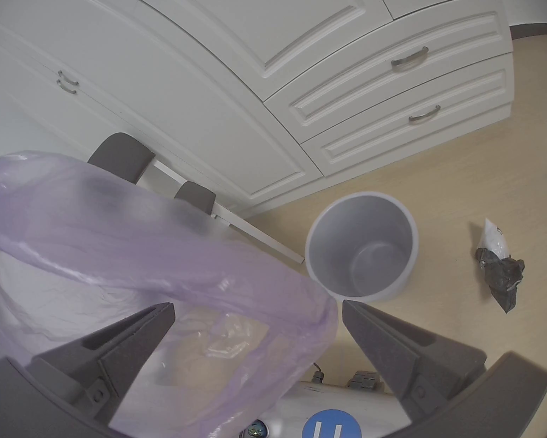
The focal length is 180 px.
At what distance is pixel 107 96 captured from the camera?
1.273ft

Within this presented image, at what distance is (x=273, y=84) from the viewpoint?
412 millimetres

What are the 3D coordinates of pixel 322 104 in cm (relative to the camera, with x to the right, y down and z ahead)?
(14.1, -31.4, 45.0)

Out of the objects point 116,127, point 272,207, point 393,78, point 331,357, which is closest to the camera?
point 393,78

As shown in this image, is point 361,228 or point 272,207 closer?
point 361,228

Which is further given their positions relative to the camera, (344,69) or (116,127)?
(116,127)

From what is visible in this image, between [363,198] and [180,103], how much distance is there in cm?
57.0

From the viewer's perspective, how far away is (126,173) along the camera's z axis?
530 millimetres

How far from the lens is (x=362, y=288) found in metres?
0.502

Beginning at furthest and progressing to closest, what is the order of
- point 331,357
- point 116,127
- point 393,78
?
point 116,127 > point 331,357 > point 393,78

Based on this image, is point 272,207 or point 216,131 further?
point 272,207

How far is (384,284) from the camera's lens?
1.523ft

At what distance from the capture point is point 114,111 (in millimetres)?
440

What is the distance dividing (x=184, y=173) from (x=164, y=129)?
23.2 cm

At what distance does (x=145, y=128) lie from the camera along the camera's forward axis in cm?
51.8

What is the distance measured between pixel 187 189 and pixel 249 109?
1.086 ft

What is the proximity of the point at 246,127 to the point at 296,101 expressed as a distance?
0.578 ft

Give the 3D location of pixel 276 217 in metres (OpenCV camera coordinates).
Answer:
(0.016, -0.005, 0.892)

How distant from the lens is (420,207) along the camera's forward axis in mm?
485

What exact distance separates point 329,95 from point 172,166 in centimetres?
65.2

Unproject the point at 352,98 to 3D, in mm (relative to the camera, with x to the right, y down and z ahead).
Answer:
(222, -323, 425)

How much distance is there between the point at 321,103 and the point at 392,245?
0.439 m

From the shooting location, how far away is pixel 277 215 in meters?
0.892
